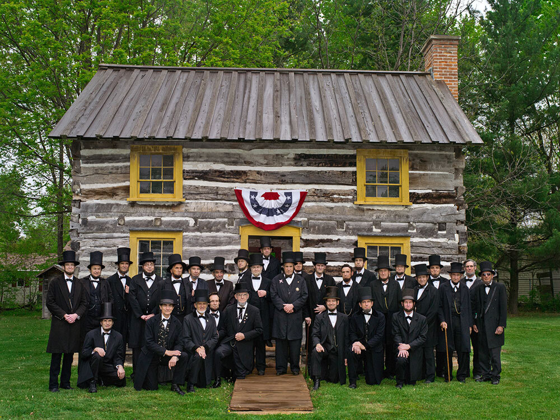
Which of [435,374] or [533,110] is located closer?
[435,374]

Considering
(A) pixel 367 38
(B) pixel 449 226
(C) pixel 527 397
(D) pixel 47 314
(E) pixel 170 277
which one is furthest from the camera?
(A) pixel 367 38

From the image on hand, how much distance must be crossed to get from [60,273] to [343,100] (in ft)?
45.5

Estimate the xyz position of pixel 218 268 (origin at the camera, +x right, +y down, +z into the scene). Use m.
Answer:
(-1.11, 1.05, 10.62)

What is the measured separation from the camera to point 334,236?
40.2ft

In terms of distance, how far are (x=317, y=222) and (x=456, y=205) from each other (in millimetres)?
2967

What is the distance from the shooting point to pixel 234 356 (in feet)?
31.9

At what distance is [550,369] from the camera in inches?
428

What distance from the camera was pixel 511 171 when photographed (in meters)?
21.5

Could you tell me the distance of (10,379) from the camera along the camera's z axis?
32.2ft

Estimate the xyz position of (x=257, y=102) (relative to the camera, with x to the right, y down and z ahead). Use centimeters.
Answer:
(-51, -246, 1362)

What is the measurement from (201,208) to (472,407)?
258 inches

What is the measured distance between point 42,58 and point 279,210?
576 inches

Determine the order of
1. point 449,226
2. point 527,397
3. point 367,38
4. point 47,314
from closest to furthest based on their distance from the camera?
1. point 527,397
2. point 449,226
3. point 47,314
4. point 367,38

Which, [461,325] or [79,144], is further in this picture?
[79,144]

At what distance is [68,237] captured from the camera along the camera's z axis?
25781mm

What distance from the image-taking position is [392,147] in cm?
1254

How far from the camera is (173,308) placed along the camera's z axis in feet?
32.7

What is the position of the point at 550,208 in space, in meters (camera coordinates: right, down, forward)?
(10.38, -0.04, 22.70)

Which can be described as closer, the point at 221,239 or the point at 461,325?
the point at 461,325

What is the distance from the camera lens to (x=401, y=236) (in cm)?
1230

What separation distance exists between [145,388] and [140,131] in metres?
5.35

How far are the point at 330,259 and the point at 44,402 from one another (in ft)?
20.1
